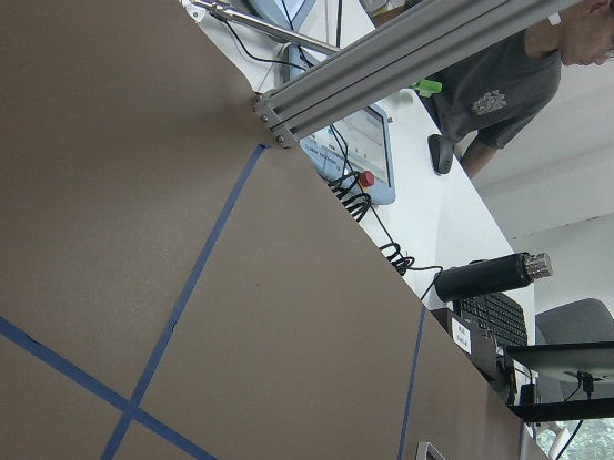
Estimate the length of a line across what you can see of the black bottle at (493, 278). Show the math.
Physical span ≈ 6.6 cm
Opposite edges: (489, 260), (496, 291)
Span in pixels = √((496 − 489)² + (291 − 260)²) = 32 px
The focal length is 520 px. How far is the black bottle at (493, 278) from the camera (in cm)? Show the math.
Depth = focal length × physical span / span in pixels = 520 × 6.6 / 32 = 107.2 cm
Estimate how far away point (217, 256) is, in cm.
52.0
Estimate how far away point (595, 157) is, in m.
2.255
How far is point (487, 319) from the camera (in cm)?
125.2
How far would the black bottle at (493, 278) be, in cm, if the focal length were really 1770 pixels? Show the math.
Depth = focal length × physical span / span in pixels = 1770 × 6.6 / 32 = 365.1 cm
